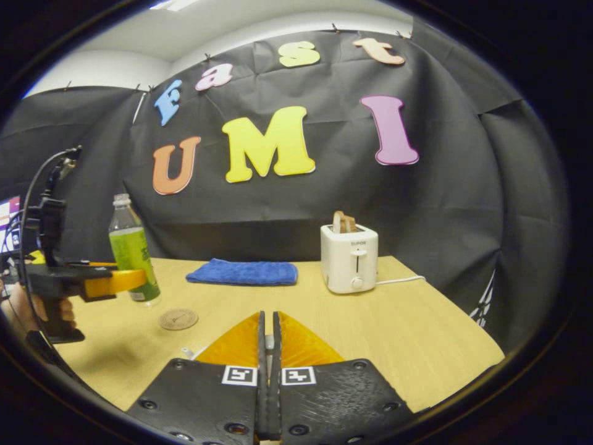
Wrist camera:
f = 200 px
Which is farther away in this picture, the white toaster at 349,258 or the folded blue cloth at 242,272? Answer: I think the folded blue cloth.
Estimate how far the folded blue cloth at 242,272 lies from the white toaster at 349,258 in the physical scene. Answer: Close to 338 millimeters.
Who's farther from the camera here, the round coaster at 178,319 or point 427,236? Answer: Point 427,236 is deeper.
